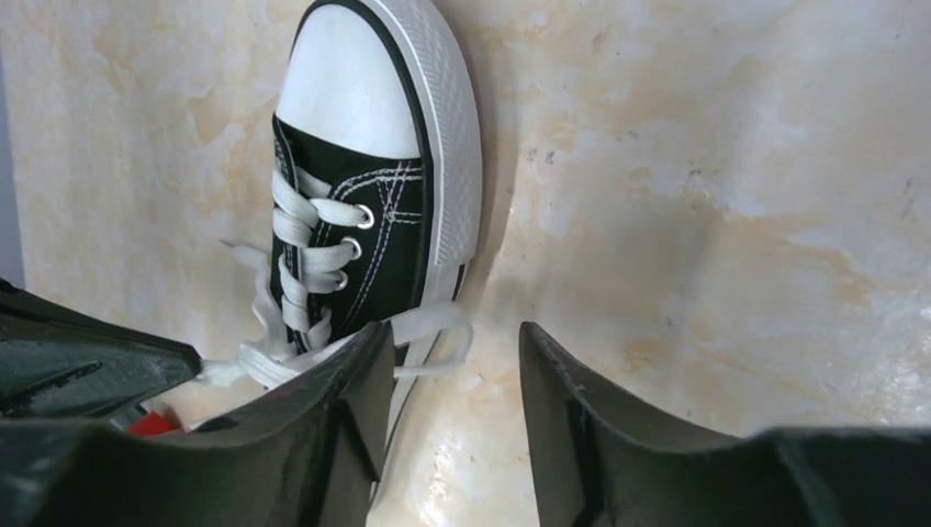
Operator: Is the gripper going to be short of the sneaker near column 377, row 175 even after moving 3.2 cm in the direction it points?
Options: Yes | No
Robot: Yes
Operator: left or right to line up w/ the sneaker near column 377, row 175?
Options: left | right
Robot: left
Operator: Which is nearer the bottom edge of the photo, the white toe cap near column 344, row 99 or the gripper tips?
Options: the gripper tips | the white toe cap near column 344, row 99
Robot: the gripper tips
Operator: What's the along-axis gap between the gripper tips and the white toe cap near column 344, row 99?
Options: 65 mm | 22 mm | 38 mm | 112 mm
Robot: 65 mm
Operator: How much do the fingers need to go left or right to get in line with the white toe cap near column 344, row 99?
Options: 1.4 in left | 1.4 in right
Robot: 1.4 in left
